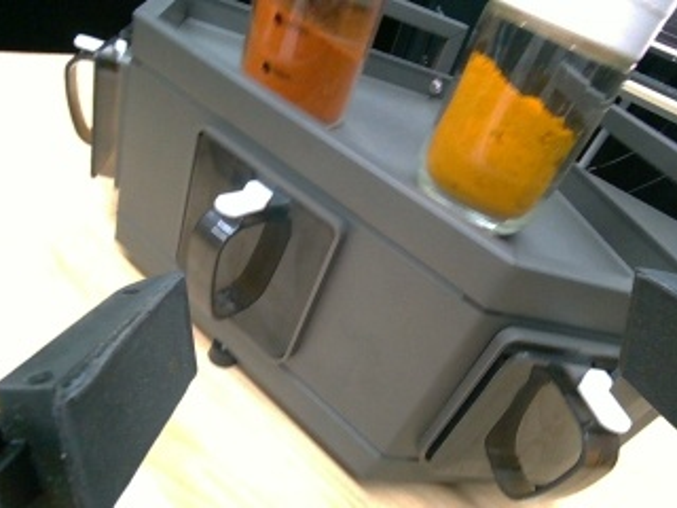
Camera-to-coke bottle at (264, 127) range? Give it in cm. no coke bottle in this image
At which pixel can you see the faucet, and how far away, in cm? not in frame
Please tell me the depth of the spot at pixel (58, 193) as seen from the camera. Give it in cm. 27.4
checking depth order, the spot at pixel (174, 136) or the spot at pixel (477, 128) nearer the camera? spot at pixel (477, 128)
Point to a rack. (392, 318)
